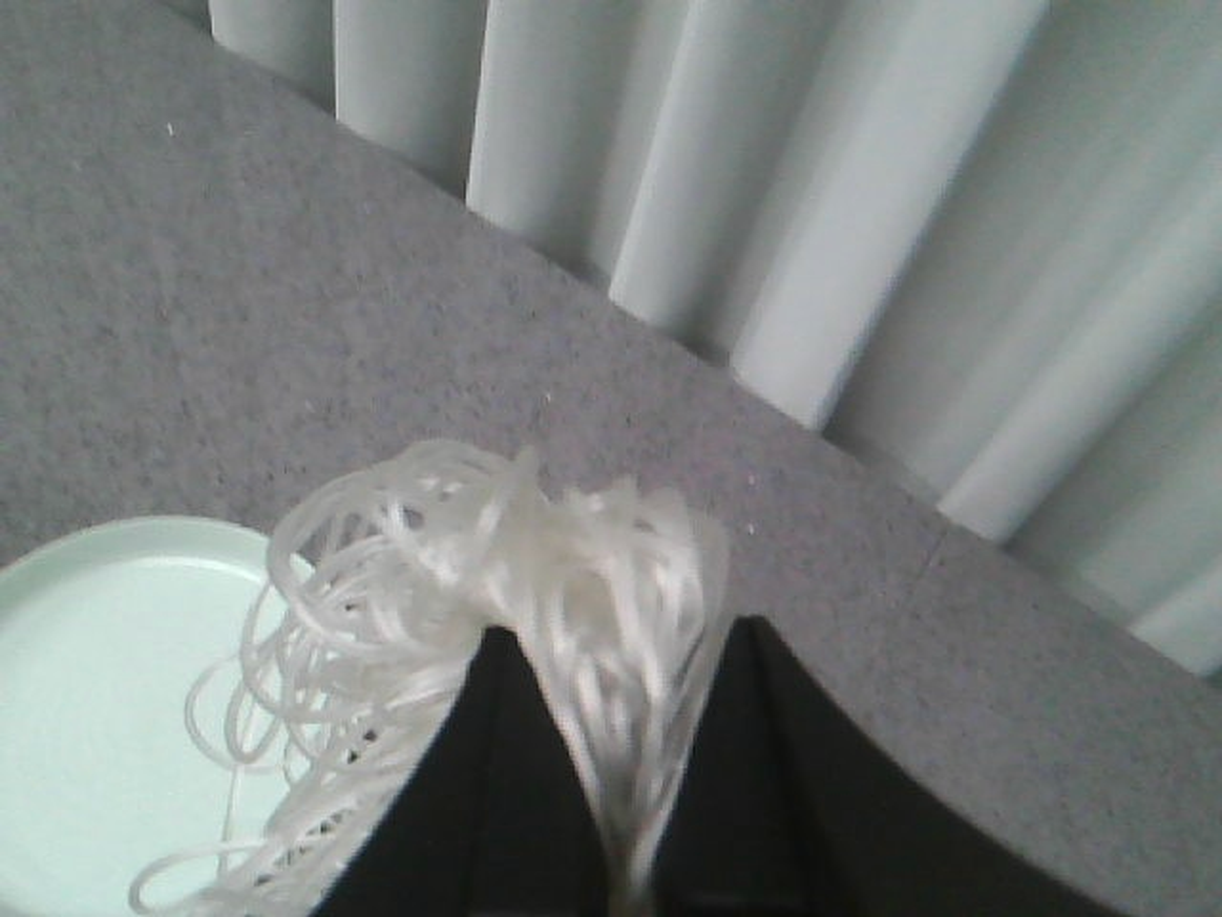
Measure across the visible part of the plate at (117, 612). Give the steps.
Real size ≈ 16.1 cm
Edge pixels: (133, 520), (133, 874)
Size in pixels = 874 - 520 = 354 px
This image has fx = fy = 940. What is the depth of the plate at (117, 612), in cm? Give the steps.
Distance from the camera = focal length * real size / size in pixels = 940 * 16.1 / 354 = 42.8 cm
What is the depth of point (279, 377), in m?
0.56
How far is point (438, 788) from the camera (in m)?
0.08
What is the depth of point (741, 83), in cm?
52.8
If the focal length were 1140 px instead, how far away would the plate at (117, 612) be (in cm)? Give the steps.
Distance from the camera = focal length * real size / size in pixels = 1140 * 16.1 / 354 = 51.8 cm
